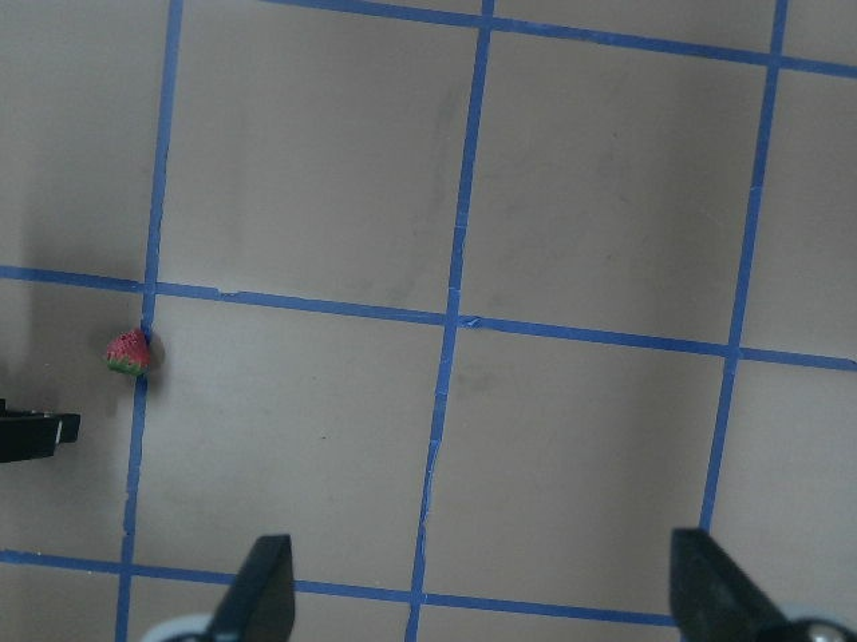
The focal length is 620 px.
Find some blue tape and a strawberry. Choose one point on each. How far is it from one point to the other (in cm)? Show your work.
Blue tape: at (435, 601), depth ≈ 52.4 cm
Strawberry: at (129, 348), depth ≈ 47.6 cm
Gap in the image plane ≈ 31.9 cm
Depth gap = 52.4 - 47.6 = 4.8 cm
Total distance = √(gap in the image plane² + depth gap²) = √(31.9² + 4.8²) = 32.3 cm
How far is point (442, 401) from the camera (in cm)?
51.1
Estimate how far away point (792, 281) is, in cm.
51.2
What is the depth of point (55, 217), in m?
0.489
